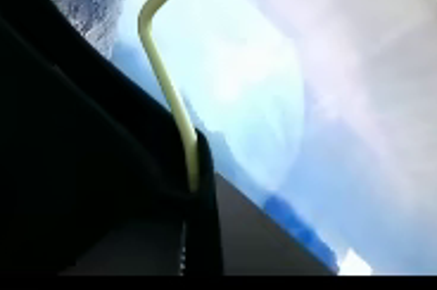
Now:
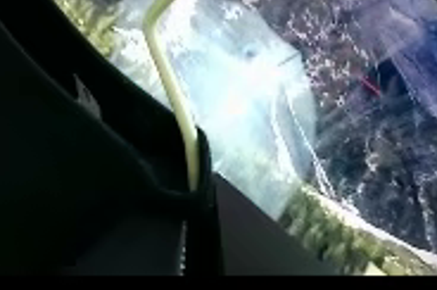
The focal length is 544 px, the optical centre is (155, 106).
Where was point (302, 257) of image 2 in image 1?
on the gripper
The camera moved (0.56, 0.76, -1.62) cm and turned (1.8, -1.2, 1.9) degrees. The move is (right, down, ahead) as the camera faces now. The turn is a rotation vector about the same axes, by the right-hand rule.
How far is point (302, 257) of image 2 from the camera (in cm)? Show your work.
Match in image 1: it moves with the camera, so can't triangulate
Depth ≈ 11.3 cm
